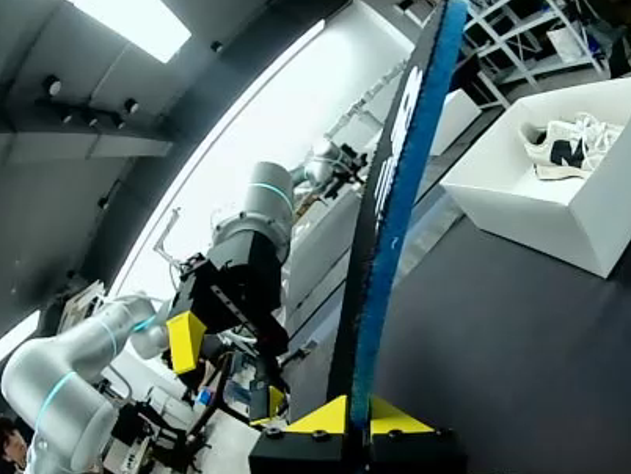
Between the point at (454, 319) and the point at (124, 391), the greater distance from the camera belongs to the point at (124, 391).
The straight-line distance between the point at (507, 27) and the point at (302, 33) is 2.78 m.
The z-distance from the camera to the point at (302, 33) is 4.15 m.
